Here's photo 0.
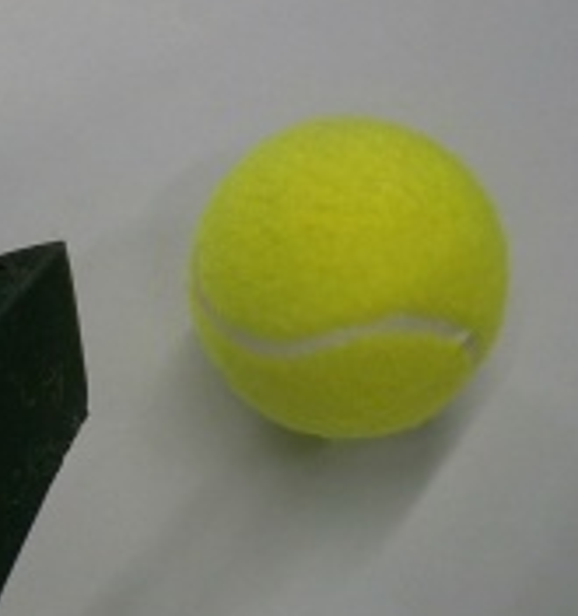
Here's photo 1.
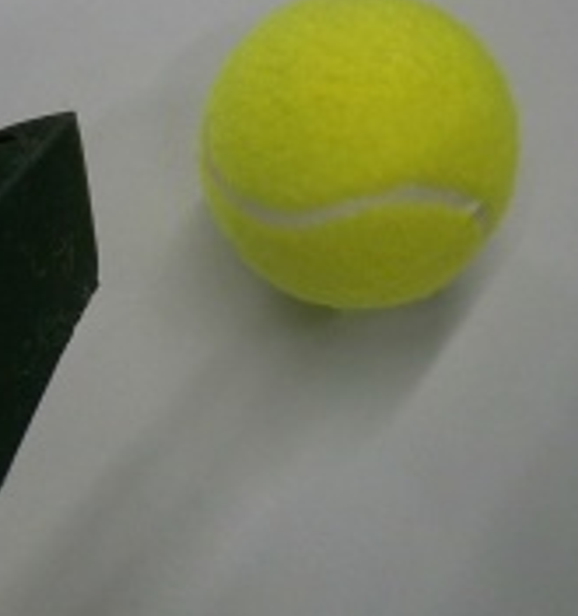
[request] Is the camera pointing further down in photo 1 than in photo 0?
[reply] Yes.
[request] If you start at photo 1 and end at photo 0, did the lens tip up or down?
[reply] Up.
